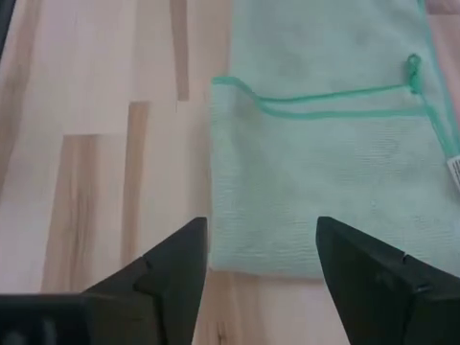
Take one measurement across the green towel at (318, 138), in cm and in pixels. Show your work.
Real span ≈ 18.7 cm
Opposite edges: (212, 138), (459, 138)
Apparent span = 459 − 212 = 247 px
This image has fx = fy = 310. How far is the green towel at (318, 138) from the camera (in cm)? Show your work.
Depth = focal length × real span ÷ apparent span = 310 × 18.7 ÷ 247 = 23.5 cm
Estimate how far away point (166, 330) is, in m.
0.062
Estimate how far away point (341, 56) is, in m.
0.257
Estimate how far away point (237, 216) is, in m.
0.199
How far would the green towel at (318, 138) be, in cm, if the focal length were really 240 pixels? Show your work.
Depth = focal length × real span ÷ apparent span = 240 × 18.7 ÷ 247 = 18.2 cm
